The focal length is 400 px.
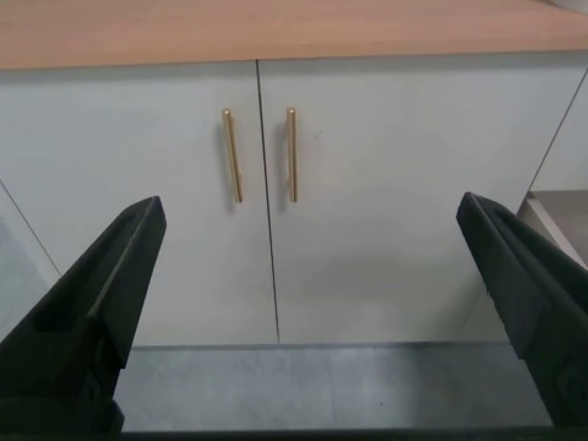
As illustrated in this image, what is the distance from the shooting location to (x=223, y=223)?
0.626m

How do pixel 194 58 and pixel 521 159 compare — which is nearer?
pixel 194 58

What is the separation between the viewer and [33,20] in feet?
1.536

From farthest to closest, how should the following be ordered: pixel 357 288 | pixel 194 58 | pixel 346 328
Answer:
pixel 346 328 → pixel 357 288 → pixel 194 58

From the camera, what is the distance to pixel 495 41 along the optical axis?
43.7cm

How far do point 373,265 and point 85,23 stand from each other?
1.825ft

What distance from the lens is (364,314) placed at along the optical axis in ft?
2.691

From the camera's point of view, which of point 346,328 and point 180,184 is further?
point 346,328

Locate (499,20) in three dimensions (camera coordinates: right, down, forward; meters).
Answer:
(0.232, -0.227, 0.456)

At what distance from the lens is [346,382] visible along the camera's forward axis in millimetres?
944

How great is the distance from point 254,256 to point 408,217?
262mm

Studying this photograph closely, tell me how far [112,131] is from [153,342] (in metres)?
0.533

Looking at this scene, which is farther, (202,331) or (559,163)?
(202,331)

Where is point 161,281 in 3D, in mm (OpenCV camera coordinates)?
(-242, 110, 720)

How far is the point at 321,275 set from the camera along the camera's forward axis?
0.724 meters

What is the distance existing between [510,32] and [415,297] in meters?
0.497

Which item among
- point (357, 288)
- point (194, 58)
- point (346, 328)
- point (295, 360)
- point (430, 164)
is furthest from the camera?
point (295, 360)

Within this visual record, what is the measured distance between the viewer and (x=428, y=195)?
605mm

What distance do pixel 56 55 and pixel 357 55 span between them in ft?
1.093

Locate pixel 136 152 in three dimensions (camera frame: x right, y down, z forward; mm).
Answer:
(-211, -91, 531)

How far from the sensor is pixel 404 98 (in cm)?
49.2

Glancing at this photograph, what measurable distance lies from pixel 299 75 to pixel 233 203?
0.219 m

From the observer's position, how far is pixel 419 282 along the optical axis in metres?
0.755
